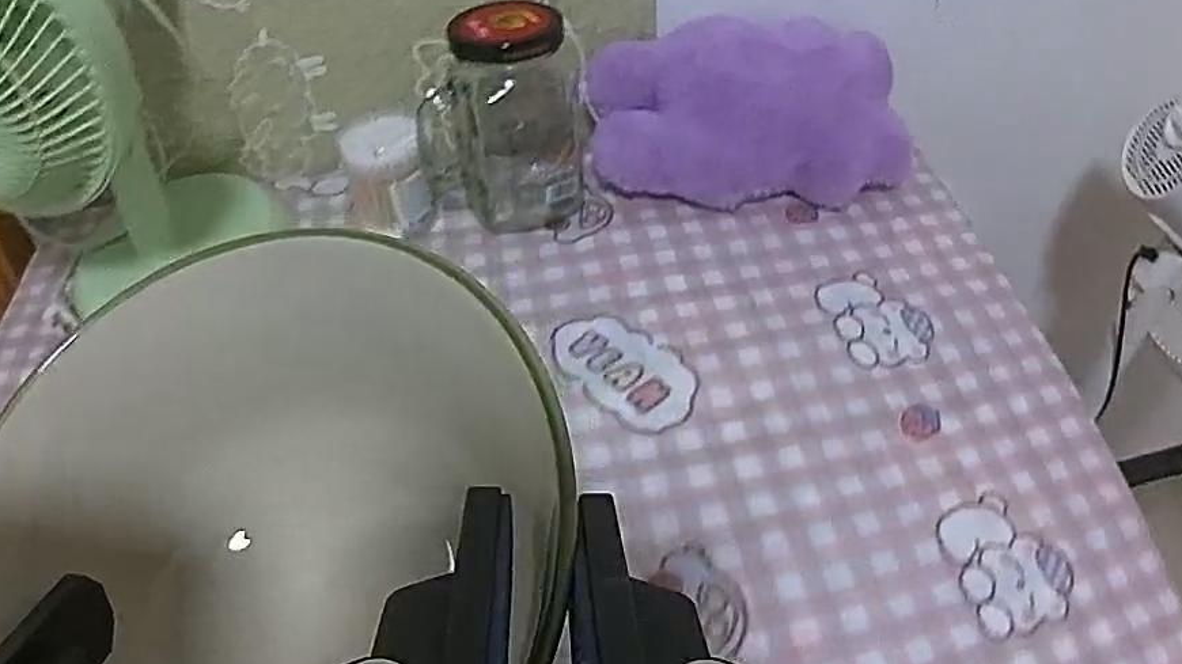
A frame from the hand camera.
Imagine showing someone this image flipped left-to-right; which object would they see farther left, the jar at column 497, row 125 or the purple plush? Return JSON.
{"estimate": "the purple plush"}
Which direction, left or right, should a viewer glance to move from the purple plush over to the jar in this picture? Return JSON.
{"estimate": "left"}
